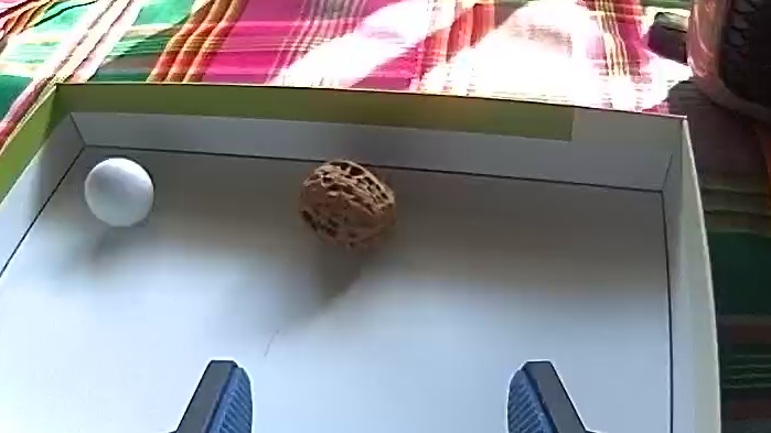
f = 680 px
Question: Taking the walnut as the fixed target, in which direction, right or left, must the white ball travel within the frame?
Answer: right

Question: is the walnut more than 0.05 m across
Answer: no

